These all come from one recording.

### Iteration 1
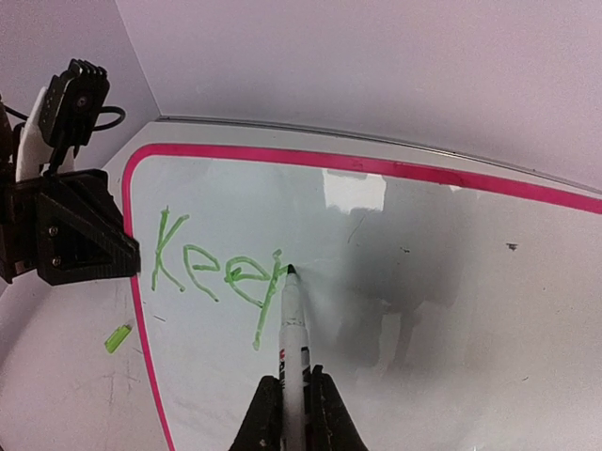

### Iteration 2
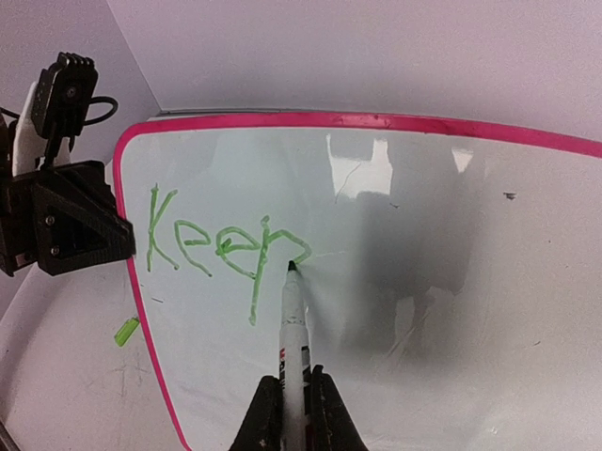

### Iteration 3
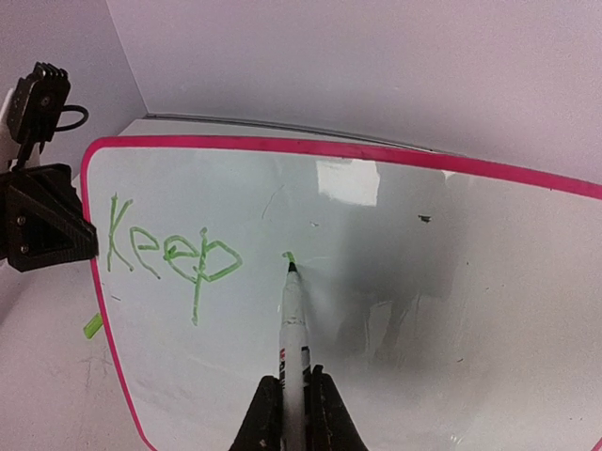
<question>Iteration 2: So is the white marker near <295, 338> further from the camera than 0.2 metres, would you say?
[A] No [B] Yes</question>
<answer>[A]</answer>
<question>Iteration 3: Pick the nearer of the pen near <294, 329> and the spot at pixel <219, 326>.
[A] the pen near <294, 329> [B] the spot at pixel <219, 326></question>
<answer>[A]</answer>
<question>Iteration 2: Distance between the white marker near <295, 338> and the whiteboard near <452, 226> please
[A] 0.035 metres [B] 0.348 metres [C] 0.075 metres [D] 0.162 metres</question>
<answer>[C]</answer>
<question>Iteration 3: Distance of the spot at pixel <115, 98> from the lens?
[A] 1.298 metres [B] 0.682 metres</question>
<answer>[B]</answer>
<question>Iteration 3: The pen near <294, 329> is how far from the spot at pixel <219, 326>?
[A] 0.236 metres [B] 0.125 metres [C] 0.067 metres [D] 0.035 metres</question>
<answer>[C]</answer>
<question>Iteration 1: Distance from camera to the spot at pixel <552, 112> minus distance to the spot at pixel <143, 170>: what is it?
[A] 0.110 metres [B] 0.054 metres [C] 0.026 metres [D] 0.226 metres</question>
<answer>[D]</answer>
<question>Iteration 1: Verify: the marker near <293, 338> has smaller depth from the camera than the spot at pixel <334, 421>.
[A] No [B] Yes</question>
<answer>[A]</answer>
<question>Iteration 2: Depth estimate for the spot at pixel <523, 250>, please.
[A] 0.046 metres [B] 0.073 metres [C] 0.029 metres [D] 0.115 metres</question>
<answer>[D]</answer>
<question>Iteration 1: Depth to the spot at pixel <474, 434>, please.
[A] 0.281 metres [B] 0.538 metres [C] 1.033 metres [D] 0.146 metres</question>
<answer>[D]</answer>
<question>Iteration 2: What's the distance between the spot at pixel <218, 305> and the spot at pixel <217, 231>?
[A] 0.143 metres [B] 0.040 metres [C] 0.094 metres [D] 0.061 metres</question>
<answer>[B]</answer>
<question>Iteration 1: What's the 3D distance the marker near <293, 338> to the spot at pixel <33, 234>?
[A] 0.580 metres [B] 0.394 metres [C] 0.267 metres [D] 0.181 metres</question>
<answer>[D]</answer>
